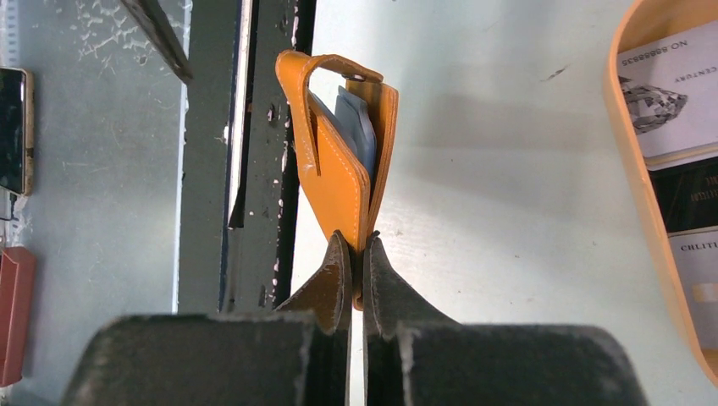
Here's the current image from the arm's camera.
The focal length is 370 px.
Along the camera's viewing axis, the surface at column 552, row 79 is 8 in out.
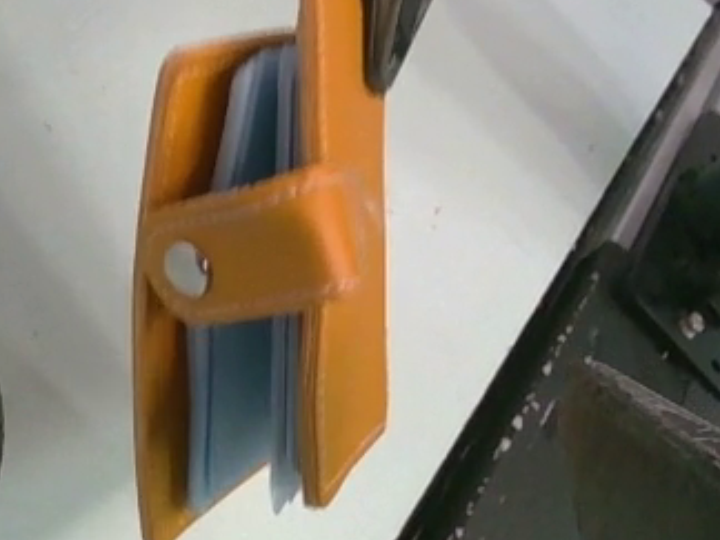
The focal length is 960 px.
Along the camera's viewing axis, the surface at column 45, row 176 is 11 in out.
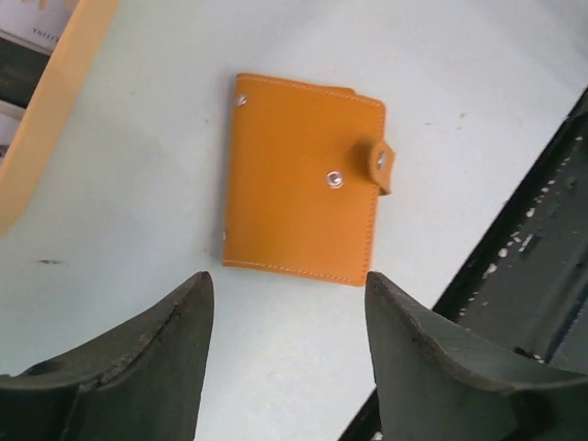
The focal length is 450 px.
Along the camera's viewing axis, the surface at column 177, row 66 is 10 in out.
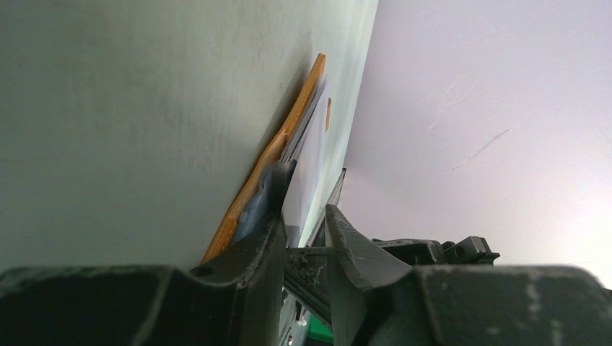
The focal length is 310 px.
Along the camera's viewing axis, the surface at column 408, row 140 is 26 in out.
